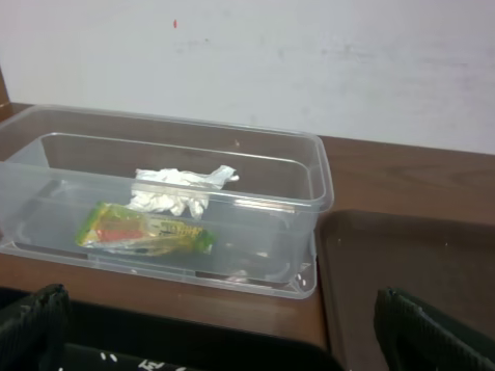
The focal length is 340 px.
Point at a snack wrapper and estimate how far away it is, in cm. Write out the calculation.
Pixel: (121, 231)
Endpoints: (85, 222), (210, 247)
Size in pixels = √((210 − 85)² + (247 − 222)²) = 127 px
True size ≈ 11.4 cm
Distance = focal length × true size / size in pixels = 340 × 11.4 / 127 = 30.5 cm
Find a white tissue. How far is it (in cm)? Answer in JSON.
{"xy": [147, 203], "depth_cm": 27.3}
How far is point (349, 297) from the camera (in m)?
0.301
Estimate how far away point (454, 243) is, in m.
0.369
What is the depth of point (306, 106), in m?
0.588
